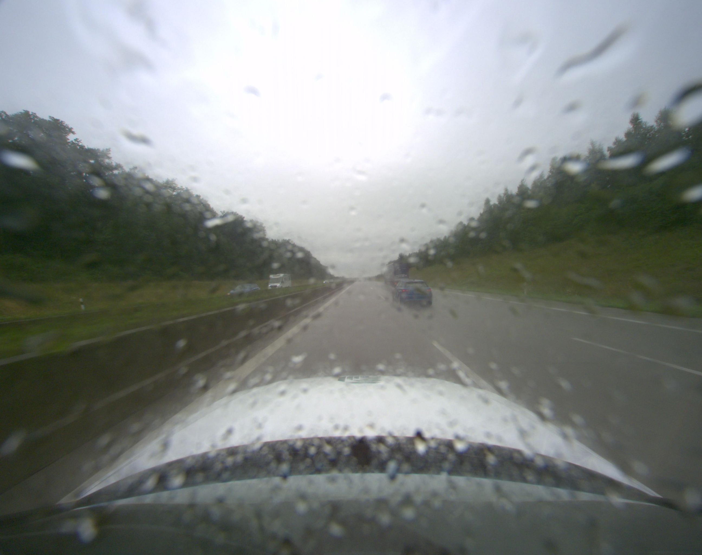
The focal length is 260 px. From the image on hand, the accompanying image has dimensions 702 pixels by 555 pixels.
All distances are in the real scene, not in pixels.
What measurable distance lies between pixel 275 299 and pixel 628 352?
8.78 m

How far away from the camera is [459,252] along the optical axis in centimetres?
6954

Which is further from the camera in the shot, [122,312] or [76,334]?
[122,312]

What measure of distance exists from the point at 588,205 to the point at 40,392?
4343cm

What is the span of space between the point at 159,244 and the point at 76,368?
195 feet

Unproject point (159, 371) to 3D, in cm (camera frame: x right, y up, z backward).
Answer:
(-263, -127, -352)

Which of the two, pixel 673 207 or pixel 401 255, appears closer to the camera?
pixel 673 207

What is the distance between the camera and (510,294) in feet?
68.6

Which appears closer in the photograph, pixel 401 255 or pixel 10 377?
pixel 10 377

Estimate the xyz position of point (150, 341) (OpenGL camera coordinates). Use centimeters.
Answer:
(-270, -85, -344)

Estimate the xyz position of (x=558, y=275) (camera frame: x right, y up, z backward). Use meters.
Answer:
(18.17, 0.03, -23.56)

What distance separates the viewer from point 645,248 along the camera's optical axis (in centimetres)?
2000

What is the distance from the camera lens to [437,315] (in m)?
12.0

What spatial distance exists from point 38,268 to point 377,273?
44.5 metres

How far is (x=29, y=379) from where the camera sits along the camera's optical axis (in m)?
2.22

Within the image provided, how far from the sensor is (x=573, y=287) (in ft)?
65.0

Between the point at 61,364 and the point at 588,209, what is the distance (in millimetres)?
43044

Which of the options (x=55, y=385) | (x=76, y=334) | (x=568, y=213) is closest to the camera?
(x=55, y=385)

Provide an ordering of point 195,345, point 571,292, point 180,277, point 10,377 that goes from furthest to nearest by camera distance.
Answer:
point 180,277 → point 571,292 → point 195,345 → point 10,377

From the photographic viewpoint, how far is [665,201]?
819 inches

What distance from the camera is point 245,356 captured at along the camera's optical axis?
5372 millimetres

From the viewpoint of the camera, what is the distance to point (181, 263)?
55.8 m

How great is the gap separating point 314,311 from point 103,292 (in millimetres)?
29794
